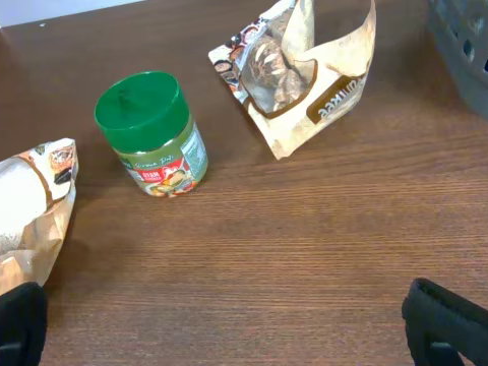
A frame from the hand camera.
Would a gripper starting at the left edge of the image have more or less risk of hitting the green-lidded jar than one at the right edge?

more

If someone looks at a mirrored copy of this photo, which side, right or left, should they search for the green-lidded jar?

right

